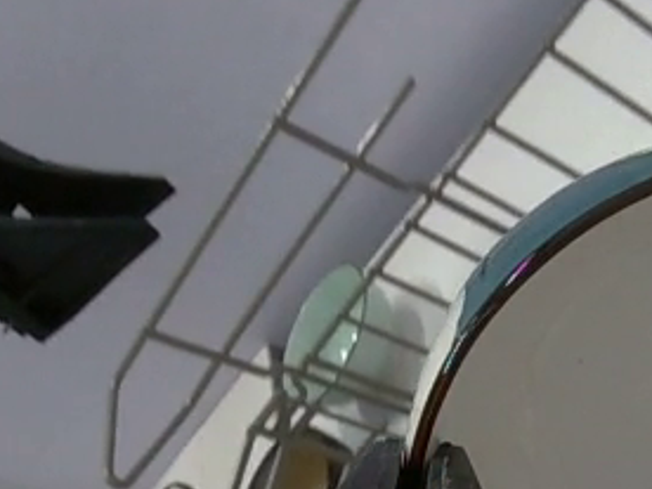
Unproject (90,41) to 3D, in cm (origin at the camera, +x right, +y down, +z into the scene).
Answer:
(-17.2, -14.9, 73.8)

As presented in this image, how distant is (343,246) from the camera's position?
0.852 meters

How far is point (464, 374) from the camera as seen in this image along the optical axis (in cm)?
15.0

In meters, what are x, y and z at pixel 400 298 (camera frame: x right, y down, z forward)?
(0.059, 0.043, 0.729)

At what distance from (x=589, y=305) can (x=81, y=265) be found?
40.0 centimetres

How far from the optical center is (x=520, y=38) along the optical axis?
0.754 metres

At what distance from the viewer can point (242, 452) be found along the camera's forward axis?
834 mm

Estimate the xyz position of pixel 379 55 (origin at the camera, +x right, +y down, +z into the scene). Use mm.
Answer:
(44, -148, 756)

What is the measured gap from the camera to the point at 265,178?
811 mm

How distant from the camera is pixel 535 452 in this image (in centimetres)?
16.7

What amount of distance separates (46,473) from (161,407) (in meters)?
0.153

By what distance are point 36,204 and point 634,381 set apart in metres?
0.466

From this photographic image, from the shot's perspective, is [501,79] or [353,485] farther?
[501,79]

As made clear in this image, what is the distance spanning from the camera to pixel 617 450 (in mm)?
175

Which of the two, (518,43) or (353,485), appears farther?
(518,43)

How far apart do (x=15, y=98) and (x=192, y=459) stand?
0.395 meters

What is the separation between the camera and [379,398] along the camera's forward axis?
661mm

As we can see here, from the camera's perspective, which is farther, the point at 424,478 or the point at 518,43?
the point at 518,43

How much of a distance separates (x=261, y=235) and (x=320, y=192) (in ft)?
0.219

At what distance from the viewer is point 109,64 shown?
29.47 inches

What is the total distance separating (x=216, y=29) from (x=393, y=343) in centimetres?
27.7
